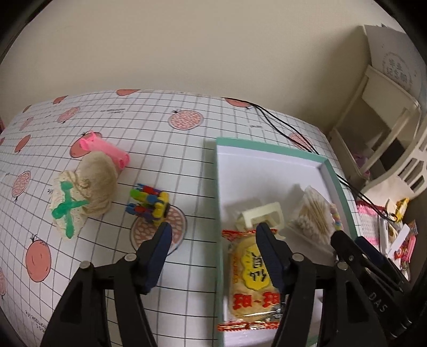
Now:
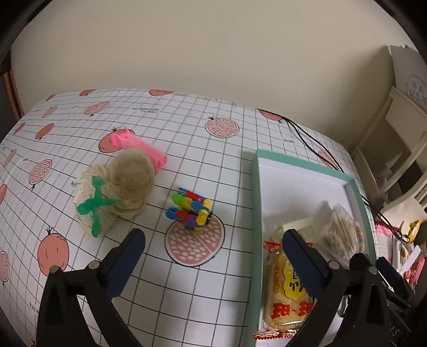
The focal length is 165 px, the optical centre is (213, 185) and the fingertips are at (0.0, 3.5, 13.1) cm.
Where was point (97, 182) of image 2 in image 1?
[65, 187]
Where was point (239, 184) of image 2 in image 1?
[201, 174]
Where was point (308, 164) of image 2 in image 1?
[276, 147]
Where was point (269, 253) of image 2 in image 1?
[229, 241]
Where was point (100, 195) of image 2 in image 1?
[69, 199]
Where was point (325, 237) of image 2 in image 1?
[295, 222]
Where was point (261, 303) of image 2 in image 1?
[224, 294]
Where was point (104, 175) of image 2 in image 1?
[72, 180]
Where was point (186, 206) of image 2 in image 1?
[143, 200]
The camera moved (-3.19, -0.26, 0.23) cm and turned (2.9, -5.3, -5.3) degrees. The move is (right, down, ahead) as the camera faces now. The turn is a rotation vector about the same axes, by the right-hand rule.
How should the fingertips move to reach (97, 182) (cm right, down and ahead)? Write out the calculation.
Match in image 1: (65, 187)
Lens distortion: too large to triangulate
Estimated depth ~ 14.6 cm
Right of the camera ~ -12.6 cm
Down from the camera ~ -0.3 cm
From the fingertips = (right, down, depth) - fingertips = (-12.6, -0.3, 14.6) - (0.0, 3.5, 13.1) = (-12.6, -3.8, 1.5) cm
Between the fingers? no
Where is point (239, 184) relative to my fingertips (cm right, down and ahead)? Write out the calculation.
Match in image 1: (201, 174)
Lens distortion: small
With the camera's turn undone = (201, 174) rotated by (-2.9, 5.3, 5.3) degrees = (217, 182)
Shift in x = 217 - 239 = -22 px
Pixels from centre = 217 - 213 = 4 px
Depth = (focal length * move right - pixels from centre * move ahead) / shift = (165 * (-3.19) - 4 * 0.23) / (-22) = (-526.35 - 0.92) / (-22) = -527.27 / (-22) = 24.0 cm
Right of the camera = (x - centre x) * depth / focal length = (239 - 213) * 24.0 / 165 = 3.8 cm
Down from the camera = (y - centre y) * depth / focal length = (184 - 185) * 24.0 / 165 = -0.1 cm
From the fingertips = (right, down, depth) - fingertips = (3.8, -0.1, 24.0) - (0.0, 3.5, 13.1) = (3.8, -3.6, 10.9) cm
Between the fingers? no
